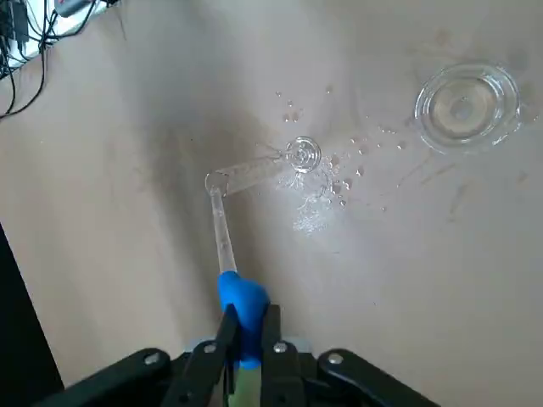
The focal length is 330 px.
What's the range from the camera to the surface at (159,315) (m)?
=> Around 0.862m
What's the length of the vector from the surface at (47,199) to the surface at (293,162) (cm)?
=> Around 82.3cm
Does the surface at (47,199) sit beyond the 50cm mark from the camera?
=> Yes
